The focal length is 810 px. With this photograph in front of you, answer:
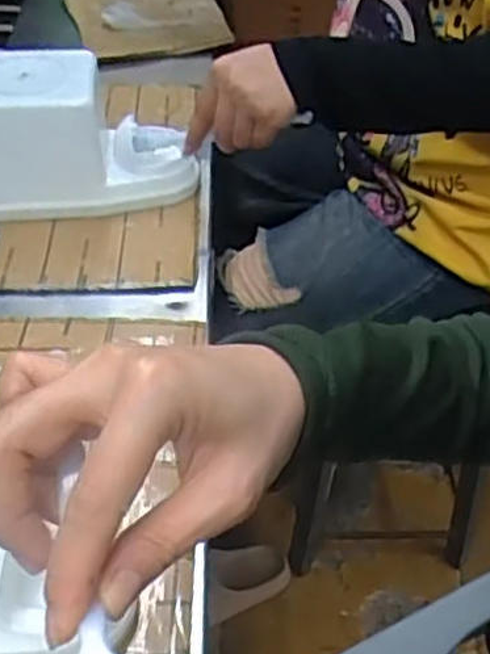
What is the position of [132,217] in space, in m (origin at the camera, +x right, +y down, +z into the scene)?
(-0.098, -0.095, 0.727)

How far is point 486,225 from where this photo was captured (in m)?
0.827

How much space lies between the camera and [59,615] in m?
0.230

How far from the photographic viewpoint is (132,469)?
23.9cm

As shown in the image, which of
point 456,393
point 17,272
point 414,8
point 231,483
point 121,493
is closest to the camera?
point 121,493

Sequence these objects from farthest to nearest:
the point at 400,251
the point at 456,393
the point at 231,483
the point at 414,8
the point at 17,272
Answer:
the point at 400,251
the point at 414,8
the point at 17,272
the point at 456,393
the point at 231,483

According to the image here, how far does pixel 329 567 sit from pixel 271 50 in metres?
0.921

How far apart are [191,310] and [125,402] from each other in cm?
38.5

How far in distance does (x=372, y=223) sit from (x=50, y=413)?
660 mm

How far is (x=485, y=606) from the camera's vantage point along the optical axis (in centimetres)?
28.3

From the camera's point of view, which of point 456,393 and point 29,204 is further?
point 29,204

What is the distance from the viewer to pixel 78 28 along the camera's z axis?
1.064 m

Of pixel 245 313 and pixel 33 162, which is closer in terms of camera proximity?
pixel 33 162

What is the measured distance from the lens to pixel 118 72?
3.071 feet

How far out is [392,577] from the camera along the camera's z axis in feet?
4.502

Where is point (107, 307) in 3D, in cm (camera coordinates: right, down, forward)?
(-10.6, -1.4, 63.5)

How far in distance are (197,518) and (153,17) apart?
3.014 ft

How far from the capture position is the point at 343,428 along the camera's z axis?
0.306 metres

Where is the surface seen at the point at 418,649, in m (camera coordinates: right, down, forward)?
(0.060, 0.111, 0.266)

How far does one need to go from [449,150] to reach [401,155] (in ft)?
0.172

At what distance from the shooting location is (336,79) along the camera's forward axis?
0.653 m

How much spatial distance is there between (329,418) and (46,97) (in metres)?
0.464

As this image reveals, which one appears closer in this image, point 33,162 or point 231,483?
point 231,483
